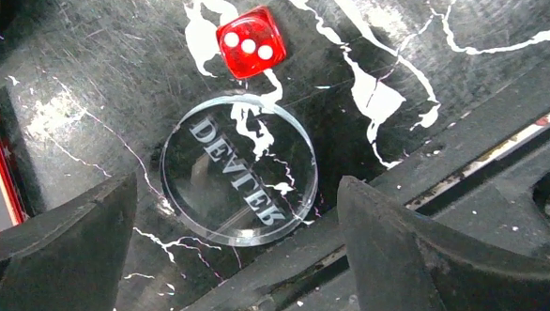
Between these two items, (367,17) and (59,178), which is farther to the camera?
(59,178)

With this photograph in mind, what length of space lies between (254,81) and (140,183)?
6.2 centimetres

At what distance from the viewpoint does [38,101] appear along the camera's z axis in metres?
0.146

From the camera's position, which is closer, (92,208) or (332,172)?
(92,208)

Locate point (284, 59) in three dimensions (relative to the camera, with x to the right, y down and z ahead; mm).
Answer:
(3, -33, 138)

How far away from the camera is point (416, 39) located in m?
0.135

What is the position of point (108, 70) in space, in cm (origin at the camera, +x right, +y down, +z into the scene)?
(-6.0, -3.0, 14.1)

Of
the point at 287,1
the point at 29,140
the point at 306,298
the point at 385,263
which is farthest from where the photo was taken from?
the point at 306,298

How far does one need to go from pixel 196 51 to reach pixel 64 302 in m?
0.087

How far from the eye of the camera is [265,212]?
0.528ft

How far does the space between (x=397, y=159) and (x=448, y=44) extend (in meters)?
0.043

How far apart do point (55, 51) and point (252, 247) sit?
107mm

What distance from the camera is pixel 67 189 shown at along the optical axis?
16.0cm

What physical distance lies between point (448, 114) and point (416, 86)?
15 millimetres

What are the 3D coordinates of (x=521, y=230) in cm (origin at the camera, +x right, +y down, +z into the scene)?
(9.4, 2.9, 16.5)

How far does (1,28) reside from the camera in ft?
0.443

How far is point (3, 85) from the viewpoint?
0.143 m

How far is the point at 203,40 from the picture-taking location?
0.136 metres

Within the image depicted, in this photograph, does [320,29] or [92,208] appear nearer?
[92,208]

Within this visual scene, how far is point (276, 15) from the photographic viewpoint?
0.132 metres

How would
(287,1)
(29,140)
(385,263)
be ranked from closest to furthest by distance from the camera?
(385,263), (287,1), (29,140)

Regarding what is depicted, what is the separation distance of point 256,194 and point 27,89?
95 millimetres

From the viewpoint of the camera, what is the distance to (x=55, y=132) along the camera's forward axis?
150mm
